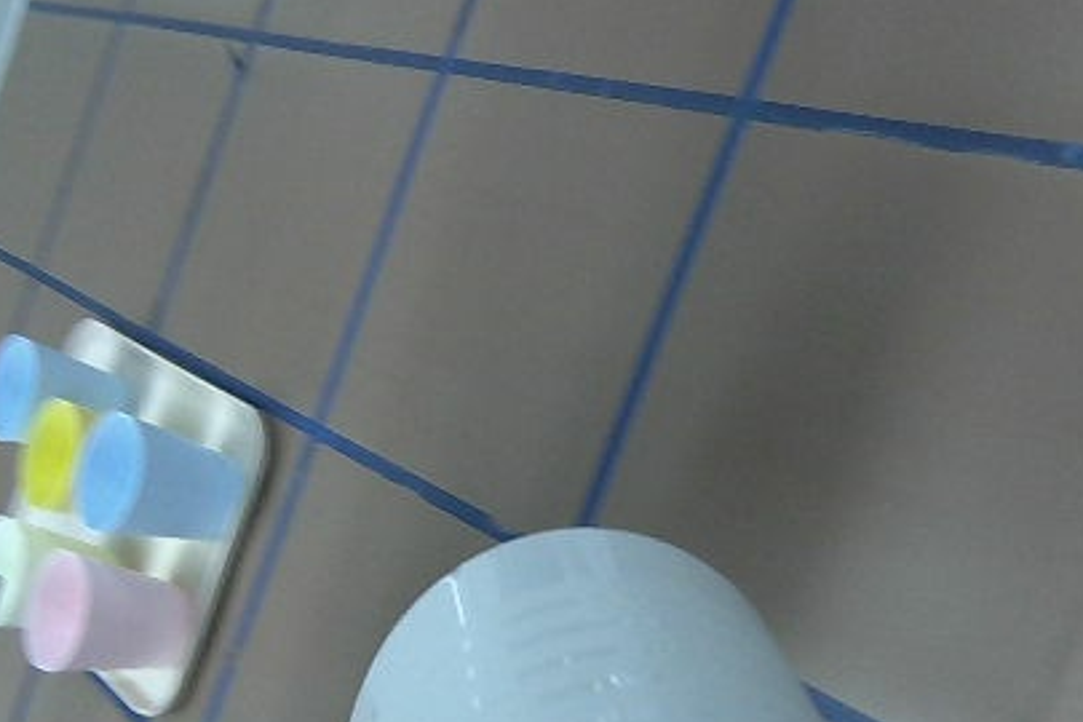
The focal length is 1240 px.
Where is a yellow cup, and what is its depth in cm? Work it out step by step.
Location: (57, 429)
Edge pixels: (37, 507), (65, 401)
Apparent size = sqrt((65 - 37)^2 + (507 - 401)^2) = 110 px
True size ≈ 7.4 cm
Depth = focal length * true size / apparent size = 1240 * 7.4 / 110 = 83.4 cm
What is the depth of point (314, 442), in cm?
78.2
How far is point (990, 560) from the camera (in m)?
0.474
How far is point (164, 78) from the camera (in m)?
1.018
